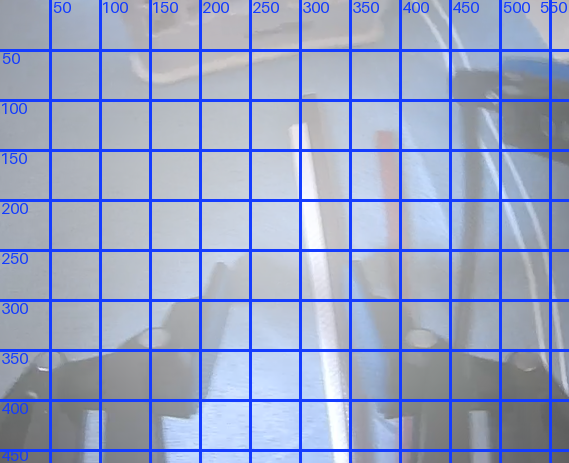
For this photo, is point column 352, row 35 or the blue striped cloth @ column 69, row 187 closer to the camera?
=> the blue striped cloth @ column 69, row 187
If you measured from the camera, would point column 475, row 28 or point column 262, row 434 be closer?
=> point column 262, row 434
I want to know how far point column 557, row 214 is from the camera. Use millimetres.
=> 146 millimetres
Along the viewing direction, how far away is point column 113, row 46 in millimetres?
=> 148 millimetres
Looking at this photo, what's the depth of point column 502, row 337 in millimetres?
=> 131 millimetres
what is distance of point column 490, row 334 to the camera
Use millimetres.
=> 131 millimetres
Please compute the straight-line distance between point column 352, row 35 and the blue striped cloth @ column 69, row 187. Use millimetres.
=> 155 millimetres
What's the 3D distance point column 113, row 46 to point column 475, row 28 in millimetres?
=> 210 millimetres
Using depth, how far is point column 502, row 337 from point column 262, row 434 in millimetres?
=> 107 millimetres
